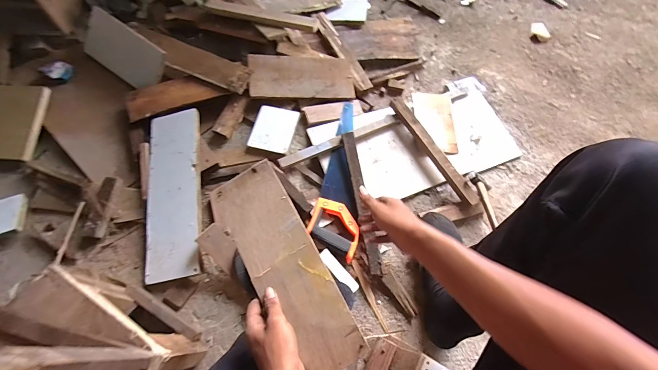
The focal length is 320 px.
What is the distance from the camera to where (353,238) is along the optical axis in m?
0.748

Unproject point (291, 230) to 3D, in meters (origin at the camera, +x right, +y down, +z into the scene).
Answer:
(-0.059, 0.071, 0.499)

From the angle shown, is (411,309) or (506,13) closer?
(411,309)

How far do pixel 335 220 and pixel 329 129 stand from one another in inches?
10.37

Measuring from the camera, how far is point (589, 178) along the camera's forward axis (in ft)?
1.130

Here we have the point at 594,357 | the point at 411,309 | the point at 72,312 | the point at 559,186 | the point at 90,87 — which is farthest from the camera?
the point at 90,87

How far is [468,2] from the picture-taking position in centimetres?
120.1

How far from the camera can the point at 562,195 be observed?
1.195 ft

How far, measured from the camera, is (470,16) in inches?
45.42

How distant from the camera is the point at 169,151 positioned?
766 mm

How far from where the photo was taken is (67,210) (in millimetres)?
748

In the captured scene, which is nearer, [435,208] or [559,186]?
[559,186]

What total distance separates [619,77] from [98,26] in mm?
1617

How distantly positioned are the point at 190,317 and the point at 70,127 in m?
0.572

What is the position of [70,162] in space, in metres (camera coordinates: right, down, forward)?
(-0.662, -0.057, 0.812)

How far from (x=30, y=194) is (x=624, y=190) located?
1.084 meters

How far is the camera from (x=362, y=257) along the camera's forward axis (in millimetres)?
748

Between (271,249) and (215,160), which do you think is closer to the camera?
(271,249)

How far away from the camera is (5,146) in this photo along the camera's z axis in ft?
2.582

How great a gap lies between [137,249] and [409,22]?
42.37 inches

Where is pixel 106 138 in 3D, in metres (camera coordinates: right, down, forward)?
(-0.556, -0.116, 0.793)

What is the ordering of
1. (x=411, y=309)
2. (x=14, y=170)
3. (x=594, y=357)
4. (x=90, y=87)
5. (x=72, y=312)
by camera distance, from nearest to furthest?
(x=594, y=357)
(x=72, y=312)
(x=411, y=309)
(x=14, y=170)
(x=90, y=87)

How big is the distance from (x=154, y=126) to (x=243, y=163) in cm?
24.3
